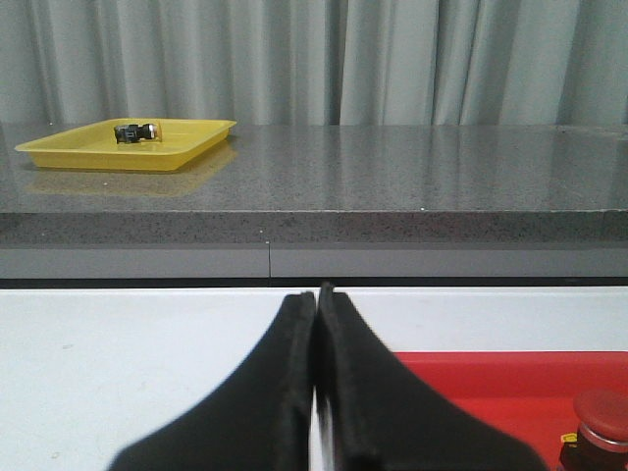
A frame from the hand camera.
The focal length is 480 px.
Query: how far away is the surface at 409,98 from the camera in this shot
Use centimeters.
Result: 109.4 cm
Query: how far away is the surface at 38,193 from the camera in this shot
Use centimeters.
Result: 60.8 cm
Query: how far away is the surface at 54,273 from the camera in this shot
Use centimeters.
Result: 58.1 cm
Query: how far away is the surface at 436,219 from the camera in this shot
Use centimeters.
Result: 54.1 cm
